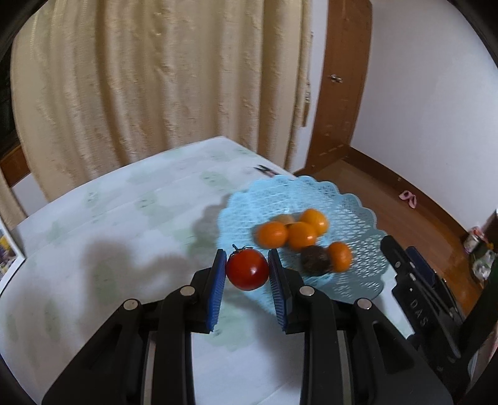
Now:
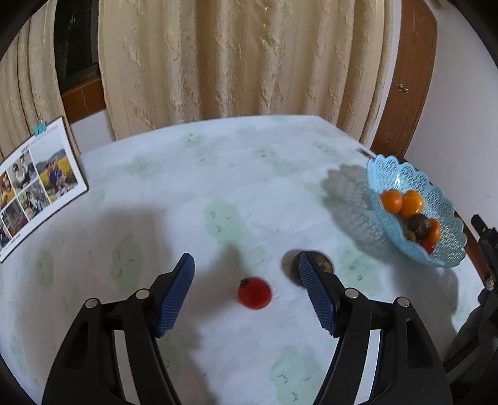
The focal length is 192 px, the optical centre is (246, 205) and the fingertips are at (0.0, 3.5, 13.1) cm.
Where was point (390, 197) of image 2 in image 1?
[267, 230]
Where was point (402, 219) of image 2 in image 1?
[292, 251]
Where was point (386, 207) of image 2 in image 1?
[263, 243]
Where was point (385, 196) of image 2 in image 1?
[259, 230]
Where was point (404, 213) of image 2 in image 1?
[293, 243]
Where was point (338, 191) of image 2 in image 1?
[209, 233]
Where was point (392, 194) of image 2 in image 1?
[270, 225]
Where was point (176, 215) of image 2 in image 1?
[74, 280]
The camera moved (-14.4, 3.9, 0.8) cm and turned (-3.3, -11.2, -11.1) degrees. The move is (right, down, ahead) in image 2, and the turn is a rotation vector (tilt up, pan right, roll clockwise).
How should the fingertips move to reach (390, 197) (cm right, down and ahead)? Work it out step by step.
Same point in image 1: (267, 230)
Lens distortion: too large to triangulate
Depth by eye ≈ 22.0 cm
Right of the camera ≈ 20.7 cm
Down from the camera ≈ -1.2 cm
From the fingertips = (right, down, depth) - fingertips = (20.7, -1.2, 22.0) - (0.0, 3.5, 13.1) = (20.7, -4.7, 8.9) cm
Between the fingers? no
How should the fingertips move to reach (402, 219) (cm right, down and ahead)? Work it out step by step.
Same point in image 1: (292, 251)
Lens distortion: too large to triangulate
Depth by eye ≈ 22.4 cm
Right of the camera ≈ 24.2 cm
Down from the camera ≈ 2.2 cm
From the fingertips = (right, down, depth) - fingertips = (24.2, 2.2, 22.4) - (0.0, 3.5, 13.1) = (24.2, -1.3, 9.3) cm
Between the fingers? no
